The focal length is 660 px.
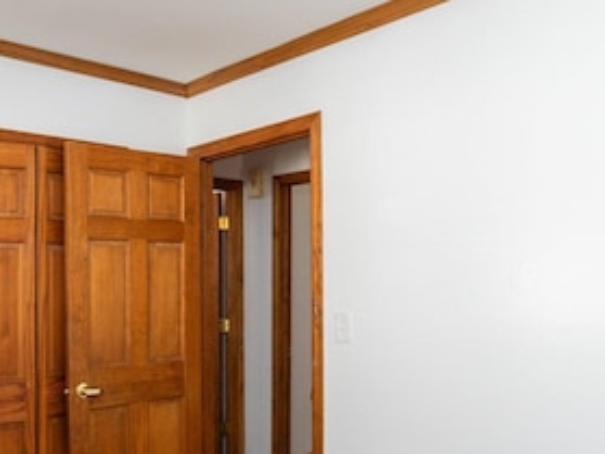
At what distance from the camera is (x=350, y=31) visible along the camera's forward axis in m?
2.90

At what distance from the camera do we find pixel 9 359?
2687 mm

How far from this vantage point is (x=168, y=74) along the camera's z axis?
3.45 m

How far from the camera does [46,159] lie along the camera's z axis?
2.89 m

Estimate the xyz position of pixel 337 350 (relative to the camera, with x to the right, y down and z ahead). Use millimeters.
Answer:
(131, 528, 2847)

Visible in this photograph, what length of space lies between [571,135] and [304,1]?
42.5 inches

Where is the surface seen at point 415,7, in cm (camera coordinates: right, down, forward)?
(39, -81, 271)

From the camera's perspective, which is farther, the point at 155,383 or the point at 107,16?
the point at 155,383

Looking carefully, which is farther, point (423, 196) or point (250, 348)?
point (250, 348)

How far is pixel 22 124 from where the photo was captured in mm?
2861

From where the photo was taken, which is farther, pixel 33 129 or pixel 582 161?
pixel 33 129

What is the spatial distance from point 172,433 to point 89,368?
630 mm

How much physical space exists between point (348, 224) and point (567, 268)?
86cm

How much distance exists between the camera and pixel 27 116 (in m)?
2.88

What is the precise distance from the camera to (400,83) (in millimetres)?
2751

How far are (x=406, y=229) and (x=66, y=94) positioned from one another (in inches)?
66.5

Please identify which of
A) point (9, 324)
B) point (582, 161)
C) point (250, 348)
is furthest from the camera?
point (250, 348)

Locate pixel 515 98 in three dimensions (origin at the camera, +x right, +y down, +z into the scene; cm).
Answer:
(67, -41, 244)

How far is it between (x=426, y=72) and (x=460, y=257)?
70cm

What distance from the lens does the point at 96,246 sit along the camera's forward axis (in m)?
2.95

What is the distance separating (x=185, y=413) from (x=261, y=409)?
1441 mm

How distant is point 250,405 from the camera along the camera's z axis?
4717 mm

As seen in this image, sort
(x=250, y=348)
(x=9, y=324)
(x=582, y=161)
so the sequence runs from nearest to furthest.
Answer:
(x=582, y=161) < (x=9, y=324) < (x=250, y=348)
